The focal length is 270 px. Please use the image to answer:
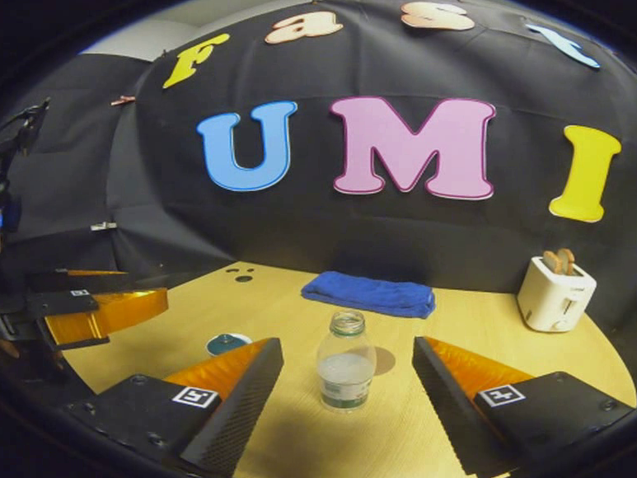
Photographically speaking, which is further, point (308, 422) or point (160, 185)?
point (160, 185)

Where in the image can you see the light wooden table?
(313, 447)

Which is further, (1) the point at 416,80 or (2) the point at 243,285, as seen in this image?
(2) the point at 243,285

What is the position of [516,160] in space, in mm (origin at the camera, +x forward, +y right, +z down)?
(408, 405, -194)

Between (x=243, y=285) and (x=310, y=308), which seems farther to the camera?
(x=243, y=285)

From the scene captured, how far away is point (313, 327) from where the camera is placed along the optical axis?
48.2cm

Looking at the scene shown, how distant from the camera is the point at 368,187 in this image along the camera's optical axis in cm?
56.3

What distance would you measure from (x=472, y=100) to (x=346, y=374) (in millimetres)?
591

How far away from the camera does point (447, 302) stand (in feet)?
1.75

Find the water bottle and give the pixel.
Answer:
[345, 362]

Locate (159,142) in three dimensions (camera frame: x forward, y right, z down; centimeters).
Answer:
(75.3, -57.8, -39.1)

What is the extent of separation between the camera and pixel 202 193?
74.1 cm

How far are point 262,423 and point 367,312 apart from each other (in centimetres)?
34.4

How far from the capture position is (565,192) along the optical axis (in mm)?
370

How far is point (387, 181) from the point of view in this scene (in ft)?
1.78

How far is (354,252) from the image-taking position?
646mm

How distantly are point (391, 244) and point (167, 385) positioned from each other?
57.3cm

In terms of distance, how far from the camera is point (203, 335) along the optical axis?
45.3cm

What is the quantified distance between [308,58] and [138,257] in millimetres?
832
